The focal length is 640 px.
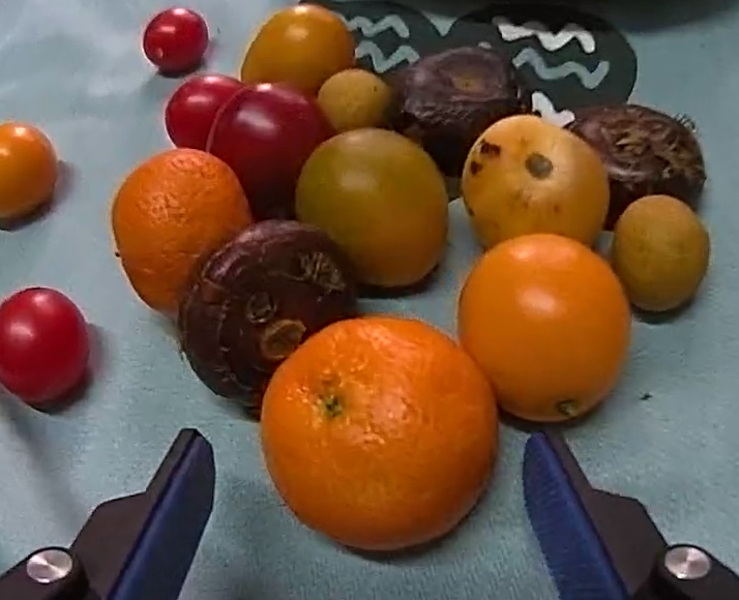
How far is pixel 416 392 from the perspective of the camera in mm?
108

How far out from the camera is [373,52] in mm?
241

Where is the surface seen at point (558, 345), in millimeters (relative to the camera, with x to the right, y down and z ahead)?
(36, 9, 119)

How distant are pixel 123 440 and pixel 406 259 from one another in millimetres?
85

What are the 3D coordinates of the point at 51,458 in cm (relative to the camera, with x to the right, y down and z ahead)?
(-8.4, 4.2, 14.9)

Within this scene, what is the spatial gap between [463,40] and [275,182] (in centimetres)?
11.1

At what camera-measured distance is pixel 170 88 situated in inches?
9.78

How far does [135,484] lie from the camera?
0.144 metres

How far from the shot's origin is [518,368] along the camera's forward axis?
0.123m

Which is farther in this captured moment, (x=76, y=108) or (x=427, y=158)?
(x=76, y=108)

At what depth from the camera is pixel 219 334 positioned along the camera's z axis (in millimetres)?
131

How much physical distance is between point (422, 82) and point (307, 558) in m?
0.139

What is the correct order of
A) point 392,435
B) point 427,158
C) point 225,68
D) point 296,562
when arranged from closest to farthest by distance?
1. point 392,435
2. point 296,562
3. point 427,158
4. point 225,68

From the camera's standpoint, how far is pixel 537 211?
5.58 inches

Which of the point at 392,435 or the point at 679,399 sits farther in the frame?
the point at 679,399

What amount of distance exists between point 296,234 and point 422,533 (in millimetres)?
68

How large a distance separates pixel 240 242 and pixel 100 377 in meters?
0.066

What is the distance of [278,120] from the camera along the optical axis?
0.558ft

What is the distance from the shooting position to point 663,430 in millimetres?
129

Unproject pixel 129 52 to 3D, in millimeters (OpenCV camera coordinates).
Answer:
(-115, -118, 274)

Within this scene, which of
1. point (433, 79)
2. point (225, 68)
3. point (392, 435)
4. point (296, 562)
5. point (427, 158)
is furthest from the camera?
point (225, 68)

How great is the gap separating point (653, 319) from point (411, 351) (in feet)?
0.240

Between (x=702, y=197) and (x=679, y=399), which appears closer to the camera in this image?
(x=679, y=399)
